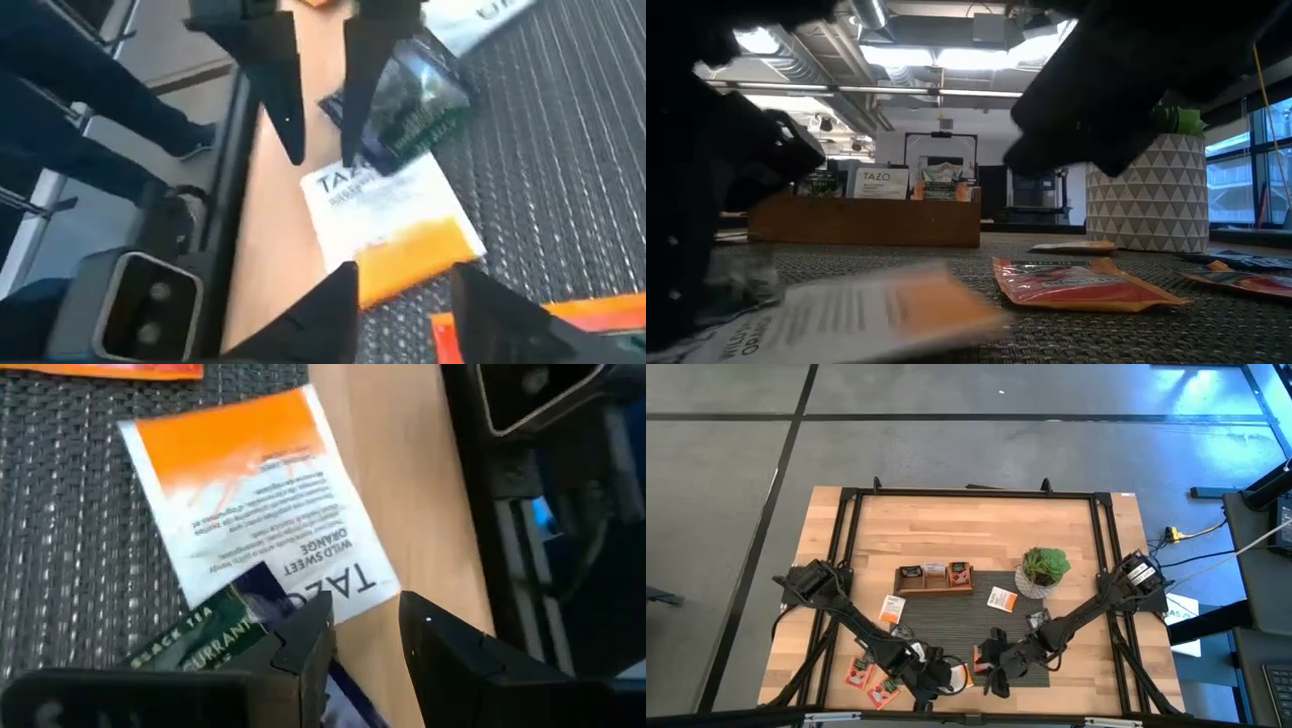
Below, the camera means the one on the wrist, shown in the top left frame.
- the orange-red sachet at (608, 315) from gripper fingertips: 8.0 cm
